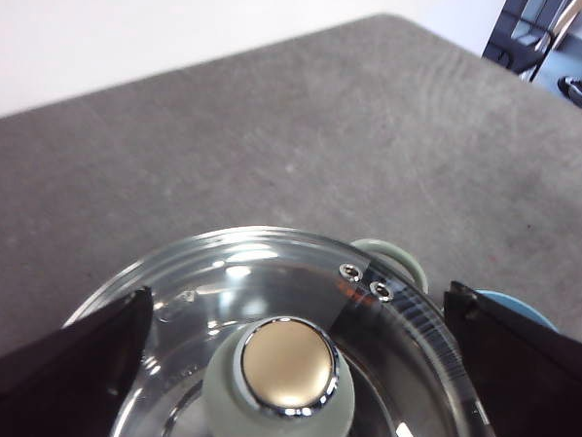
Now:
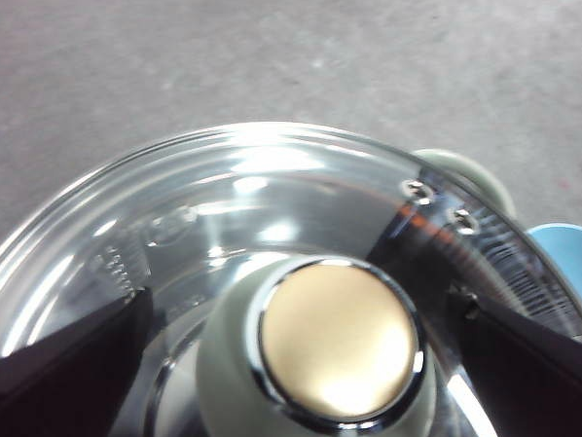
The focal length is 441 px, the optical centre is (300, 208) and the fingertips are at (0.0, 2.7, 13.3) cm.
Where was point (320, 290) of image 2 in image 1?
[277, 336]
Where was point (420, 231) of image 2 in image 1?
[354, 300]
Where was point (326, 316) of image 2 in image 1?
[280, 351]
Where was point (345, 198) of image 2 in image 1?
[304, 278]
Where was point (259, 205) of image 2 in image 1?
[242, 286]
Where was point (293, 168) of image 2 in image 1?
[267, 258]
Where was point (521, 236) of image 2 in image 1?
[424, 297]
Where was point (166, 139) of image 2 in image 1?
[176, 243]
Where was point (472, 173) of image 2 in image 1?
[397, 255]
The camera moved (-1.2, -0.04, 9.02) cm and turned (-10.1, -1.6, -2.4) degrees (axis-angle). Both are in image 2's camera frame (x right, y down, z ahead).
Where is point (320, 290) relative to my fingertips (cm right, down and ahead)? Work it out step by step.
In image 1: (277, 336)
Lens distortion: small
Without the rotation = (277, 336) rotated by (10.1, 1.6, 2.4) degrees = (286, 254)
Shift in y = 254 - 290 = -36 px
Pixels from centre = 254 - 208 = 46 px
Depth = (focal length * move down - pixels from centre * move ahead) / shift = (441 * (-0.04) - 46 * 9.02) / (-36) = (-17.64 - 414.92) / (-36) = -432.56 / (-36) = 12.0 cm
Right of the camera = (x - centre x) * depth / focal length = (320 - 300) * 12.0 / 441 = 0.5 cm
Down from the camera = (y - centre y) * depth / focal length = (290 - 208) * 12.0 / 441 = 2.2 cm
Offset = (right, down, depth) - fingertips = (0.5, 2.2, 12.0) - (0.0, 2.7, 13.3) = (0.5, -0.5, -1.3) cm
Between the fingers? yes
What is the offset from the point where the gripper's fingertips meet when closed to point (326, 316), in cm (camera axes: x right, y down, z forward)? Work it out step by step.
In image 1: (280, 351)
Lens distortion: small
Without the rotation = (280, 351) rotated by (10.1, 1.6, 2.4) degrees = (289, 268)
Shift in y = 268 - 316 = -48 px
Pixels from centre = 268 - 208 = 60 px
Depth = (focal length * move down - pixels from centre * move ahead) / shift = (441 * (-0.04) - 60 * 9.02) / (-48) = (-17.64 - 541.2) / (-48) = -558.84 / (-48) = 11.6 cm
Right of the camera = (x - centre x) * depth / focal length = (326 - 300) * 11.6 / 441 = 0.7 cm
Down from the camera = (y - centre y) * depth / focal length = (316 - 208) * 11.6 / 441 = 2.8 cm
Offset = (right, down, depth) - fingertips = (0.7, 2.8, 11.6) - (0.0, 2.7, 13.3) = (0.7, 0.1, -1.7) cm
Between the fingers? yes
